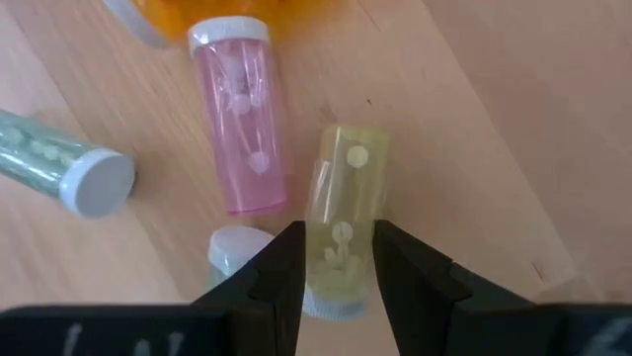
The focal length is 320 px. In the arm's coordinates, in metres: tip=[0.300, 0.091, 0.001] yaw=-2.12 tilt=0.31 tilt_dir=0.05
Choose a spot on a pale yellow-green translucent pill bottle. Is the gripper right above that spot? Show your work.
Pale yellow-green translucent pill bottle: pixel (340, 222)
Where the gripper would land: (346, 233)
Offset right in the image ≈ -0.002 m
Offset up in the image ≈ 0.003 m
Image right, in the arm's axes = (cos(yaw), sin(yaw)) = (cos(-2.12), sin(-2.12)) = (-0.522, -0.853)
Image up, in the arm's axes = (-sin(yaw), cos(yaw)) = (0.853, -0.522)
Move = offset right × image right + offset up × image up = -0.002 × (-0.522, -0.853) + 0.003 × (0.853, -0.522) = (0.004, 0.000) m
New position = tip + move = (0.300, 0.091) + (0.004, 0.000) = (0.304, 0.091) m
Length of the move = √(0.004² + 0.000²) = 0.004 m
Lined up (within 0.02 m)? 0.004 < 0.02, so yes
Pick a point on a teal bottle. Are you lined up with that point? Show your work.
Teal bottle: pixel (59, 162)
Where the gripper would land: (346, 233)
Offset right in the image ≈ -0.099 m
Offset up in the image ≈ 0.024 m
Image right, in the arm's axes = (cos(yaw), sin(yaw)) = (cos(-2.12), sin(-2.12)) = (-0.522, -0.853)
Image up, in the arm's axes = (-sin(yaw), cos(yaw)) = (0.853, -0.522)
Move = offset right × image right + offset up × image up = -0.099 × (-0.522, -0.853) + 0.024 × (0.853, -0.522) = (0.072, 0.072) m
New position = tip + move = (0.300, 0.091) + (0.072, 0.072) = (0.372, 0.163) m
Length of the move = √(0.072² + 0.072²) = 0.102 m
Lined up (within 0.02 m)? 0.102 ≥ 0.02, so no
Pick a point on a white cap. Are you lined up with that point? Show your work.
White cap: pixel (230, 32)
Where the gripper would land: (346, 233)
Offset right in the image ≈ -0.036 m
Offset up in the image ≈ 0.064 m
Image right, in the arm's axes = (cos(yaw), sin(yaw)) = (cos(-2.12), sin(-2.12)) = (-0.522, -0.853)
Image up, in the arm's axes = (-sin(yaw), cos(yaw)) = (0.853, -0.522)
Move = offset right × image right + offset up × image up = -0.036 × (-0.522, -0.853) + 0.064 × (0.853, -0.522) = (0.073, -0.003) m
New position = tip + move = (0.300, 0.091) + (0.073, -0.003) = (0.373, 0.088) m
Length of the move = √(0.073² + (-0.003)²) = 0.073 m
Lined up (within 0.02 m)? 0.073 ≥ 0.02, so no
